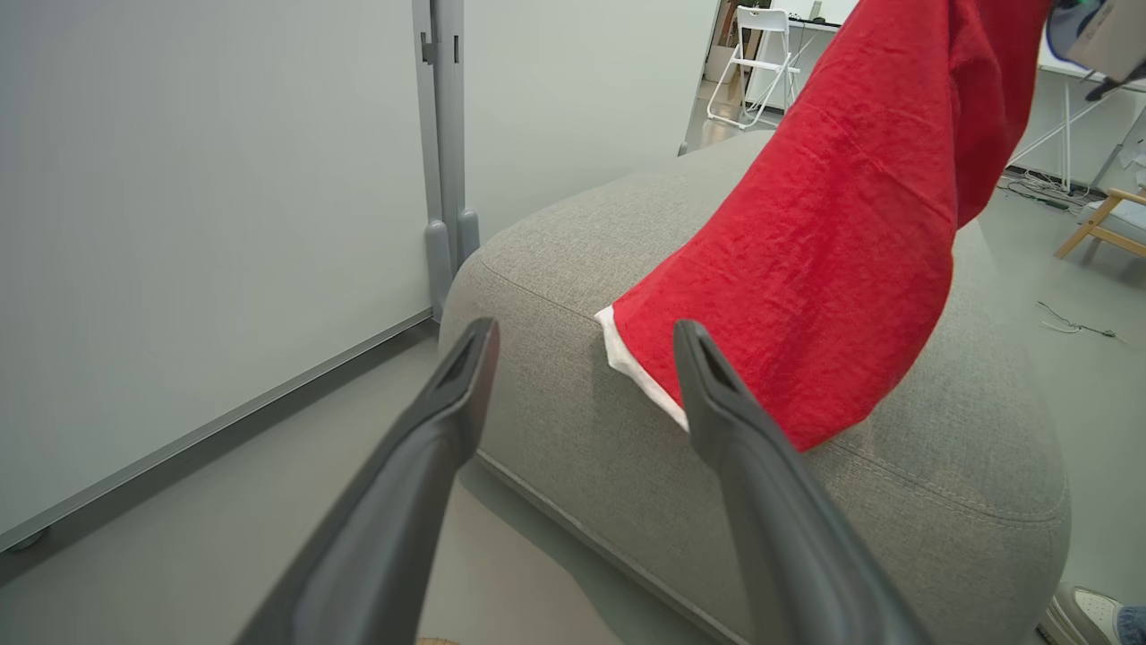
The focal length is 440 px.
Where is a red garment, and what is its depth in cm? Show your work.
Location: (809, 276)
Edges: (777, 131), (951, 273)
Apparent size = sqrt((951 - 777)**2 + (273 - 131)**2) = 225 px
Physical size ~ 11.4 cm
Distance = focal length * physical size / apparent size = 440 * 11.4 / 225 = 22.3 cm
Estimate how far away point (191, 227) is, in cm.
43.1
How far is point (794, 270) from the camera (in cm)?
24.2
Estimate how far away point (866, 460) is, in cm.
28.0
